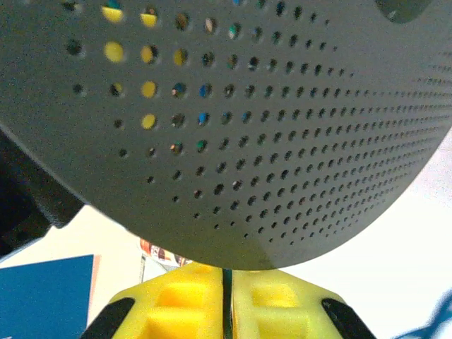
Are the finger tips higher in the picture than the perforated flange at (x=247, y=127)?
No.
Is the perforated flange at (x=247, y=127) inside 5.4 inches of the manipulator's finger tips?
Yes.
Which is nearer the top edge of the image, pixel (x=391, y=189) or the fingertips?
Pixel (x=391, y=189).
